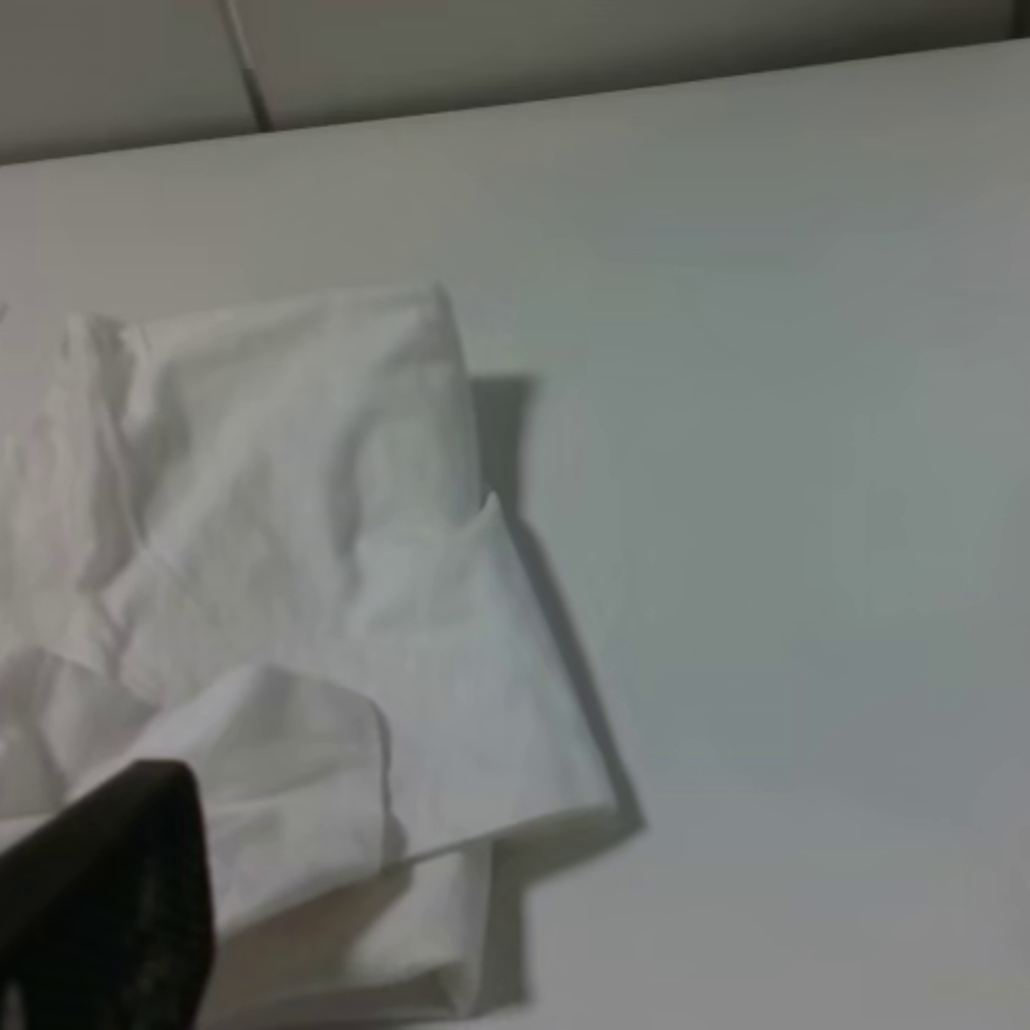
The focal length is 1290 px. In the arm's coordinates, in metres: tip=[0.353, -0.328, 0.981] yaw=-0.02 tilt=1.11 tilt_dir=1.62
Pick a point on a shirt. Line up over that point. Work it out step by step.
Shirt: pixel (288, 604)
Going straight down, the gripper lands: below the image
Gap right in the image ≈ -0.162 m
Gap up in the image ≈ 0.220 m
Image right, in the arm's axes = (cos(yaw), sin(yaw)) = (cos(-0.02), sin(-0.02)) = (1.000, -0.020)
Image up, in the arm's axes = (-sin(yaw), cos(yaw)) = (0.020, 1.000)
Move = gap right × image right + gap up × image up = -0.162 × (1.000, -0.020) + 0.220 × (0.020, 1.000) = (-0.158, 0.223) m
New position = tip + move = (0.353, -0.328) + (-0.158, 0.223) = (0.195, -0.105) m
Length of the move = √((-0.158)² + 0.223²) = 0.273 m
Lined up to begin with (within 0.02 m)? 0.273 ≥ 0.02, so no
